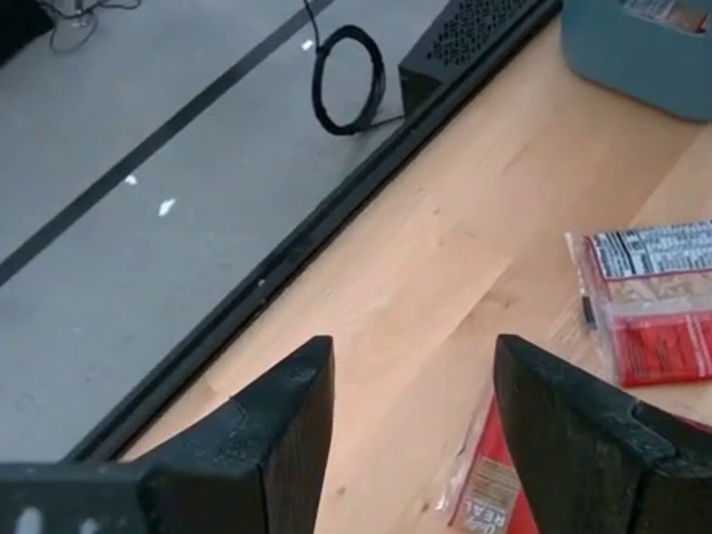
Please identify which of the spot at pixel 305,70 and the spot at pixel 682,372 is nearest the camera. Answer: The spot at pixel 682,372.
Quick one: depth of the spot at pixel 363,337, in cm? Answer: 34.7 centimeters.
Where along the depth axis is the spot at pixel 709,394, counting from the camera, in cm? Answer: 29.6 centimeters.
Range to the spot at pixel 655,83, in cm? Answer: 36.8 centimeters.
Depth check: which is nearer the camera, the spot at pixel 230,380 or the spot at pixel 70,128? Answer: The spot at pixel 230,380.
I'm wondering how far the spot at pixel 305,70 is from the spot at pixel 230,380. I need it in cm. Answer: 141.5 centimeters.
